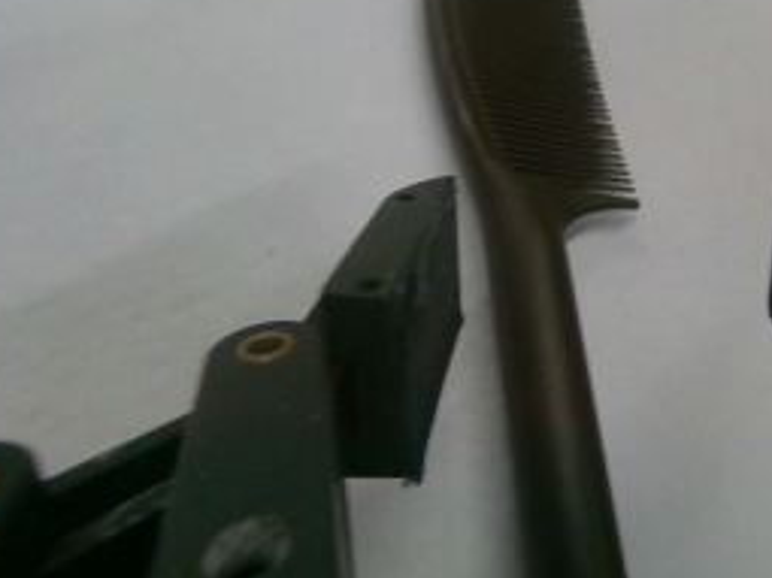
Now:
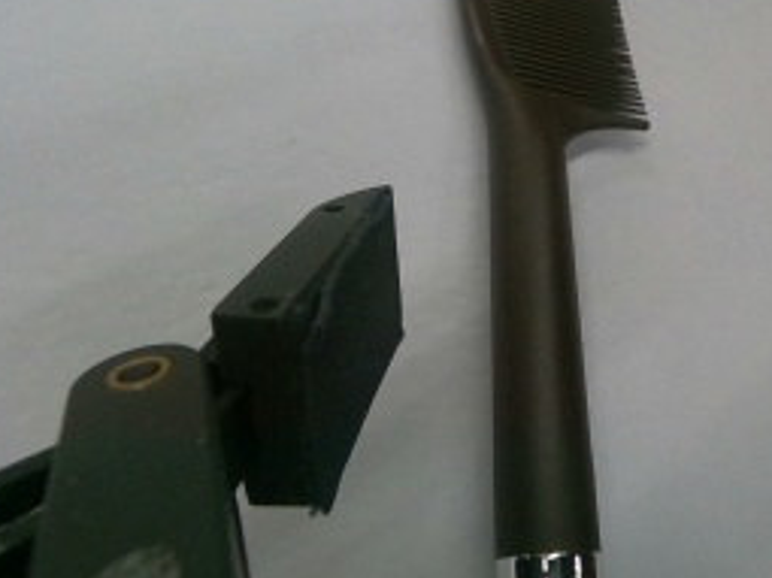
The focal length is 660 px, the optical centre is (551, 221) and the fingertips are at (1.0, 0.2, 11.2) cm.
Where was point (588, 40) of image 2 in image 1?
[570, 112]
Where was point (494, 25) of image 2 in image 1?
[478, 102]
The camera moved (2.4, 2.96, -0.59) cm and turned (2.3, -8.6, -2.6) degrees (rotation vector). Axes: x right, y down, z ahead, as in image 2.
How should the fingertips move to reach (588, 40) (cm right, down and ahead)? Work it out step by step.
In image 1: (570, 112)
Lens distortion: small
Without the rotation = (570, 112) rotated by (-2.3, 8.6, 2.6) degrees = (674, 141)
Parallax in y = 141 − 40 = 101 px
Pixels from centre = 141 − 221 = -80 px
Depth = (focal length × move down − pixels from centre × move ahead) / parallax = (660 × 2.96 − (-80) × (-0.59)) / 101 = (1953.6 − 47.2) / 101 = 1906.4 / 101 = 18.9 cm
Right of the camera = (x − centre x) × depth / focal length = (588 − 551) × 18.9 / 660 = 1.1 cm
Down from the camera = (y − centre y) × depth / focal length = (40 − 221) × 18.9 / 660 = -5.2 cm
From the fingertips = (right, down, depth) − fingertips = (1.1, -5.2, 18.9) − (1.0, 0.2, 11.2) = (0.1, -5.4, 7.7) cm
Is that point where the fingertips would close? no
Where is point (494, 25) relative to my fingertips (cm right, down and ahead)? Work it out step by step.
In image 1: (478, 102)
Lens distortion: small
Without the rotation = (478, 102) rotated by (-2.3, 8.6, 2.6) degrees = (582, 129)
Parallax in y = 129 − 25 = 104 px
Pixels from centre = 129 − 221 = -92 px
Depth = (focal length × move down − pixels from centre × move ahead) / parallax = (660 × 2.96 − (-92) × (-0.59)) / 104 = (1953.6 − 54.28) / 104 = 1899.32 / 104 = 18.3 cm
Right of the camera = (x − centre x) × depth / focal length = (494 − 551) × 18.3 / 660 = -1.6 cm
Down from the camera = (y − centre y) × depth / focal length = (25 − 221) × 18.3 / 660 = -5.4 cm
From the fingertips = (right, down, depth) − fingertips = (-1.6, -5.4, 18.3) − (1.0, 0.2, 11.2) = (-2.6, -5.6, 7.1) cm
Is that point where the fingertips would close? no
